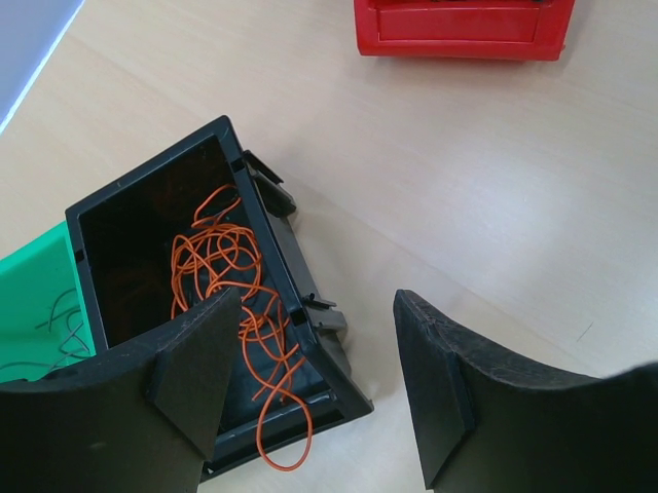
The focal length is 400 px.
### From the viewpoint of this shot, is the spot at (379, 185) under 63 cm away? Answer yes or no.
yes

### Could you tell me how far apart the spot at (341, 110) and the spot at (379, 185) really are? Answer in cm.
~6.6 cm

### So how far away from us is the spot at (377, 248) in this picture? Answer in cm.
~26.3 cm

### The spot at (162, 361) vs the spot at (251, 183): is the first one nearer the camera? Answer yes or no.
yes

